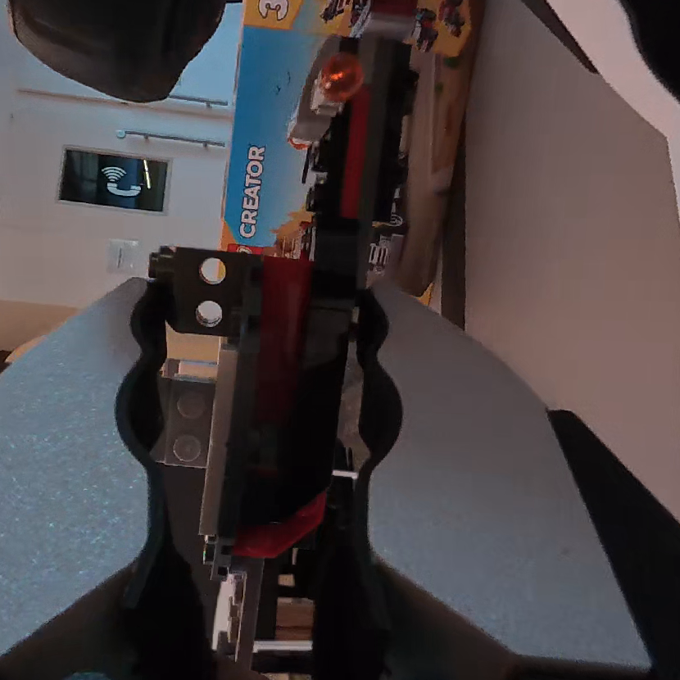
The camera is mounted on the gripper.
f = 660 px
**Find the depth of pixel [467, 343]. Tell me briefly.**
I'd say 11.0 cm.

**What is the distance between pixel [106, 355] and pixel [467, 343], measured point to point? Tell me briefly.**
It's about 5.7 cm.

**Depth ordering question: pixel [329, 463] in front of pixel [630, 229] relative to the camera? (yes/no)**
Yes

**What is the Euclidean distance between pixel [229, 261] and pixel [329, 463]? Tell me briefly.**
I'd say 4.1 cm.

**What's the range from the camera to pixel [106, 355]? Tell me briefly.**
Looks like 9.9 cm.

